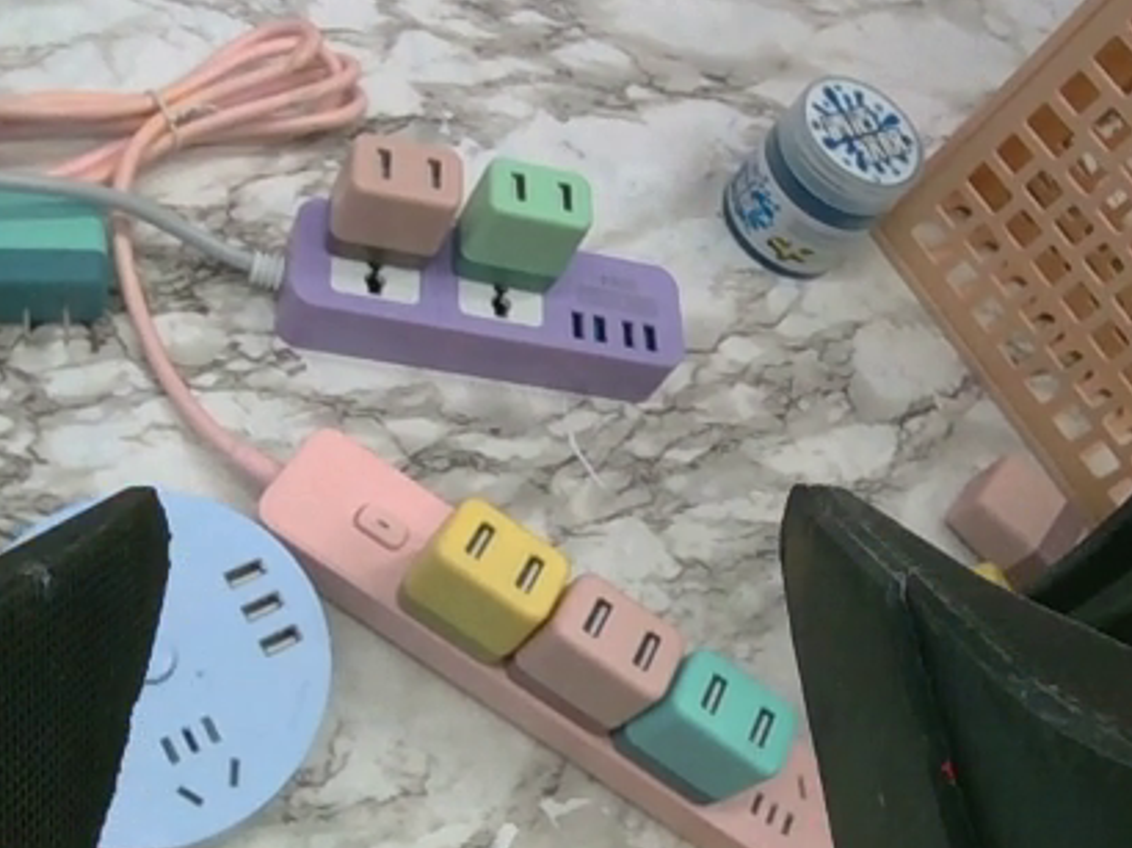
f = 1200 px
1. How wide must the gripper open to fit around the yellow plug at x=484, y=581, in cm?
Probably around 4.1 centimetres.
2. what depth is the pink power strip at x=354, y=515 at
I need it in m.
About 0.398 metres.
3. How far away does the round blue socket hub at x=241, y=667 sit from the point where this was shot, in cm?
That's 35.9 centimetres.
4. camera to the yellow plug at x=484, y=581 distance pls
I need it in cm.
It's about 35.3 centimetres away.
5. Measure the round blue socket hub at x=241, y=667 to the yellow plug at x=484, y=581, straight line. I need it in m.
It's about 0.078 metres.
